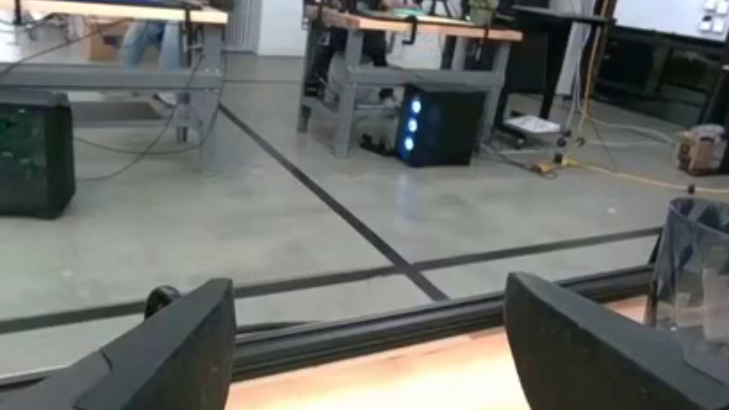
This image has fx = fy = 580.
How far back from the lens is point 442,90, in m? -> 3.677 meters
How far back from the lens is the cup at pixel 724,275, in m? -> 0.420 meters
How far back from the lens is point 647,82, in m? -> 4.931 meters
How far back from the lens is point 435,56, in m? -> 4.061 meters
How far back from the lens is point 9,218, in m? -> 2.299 meters
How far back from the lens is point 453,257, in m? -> 2.603 meters
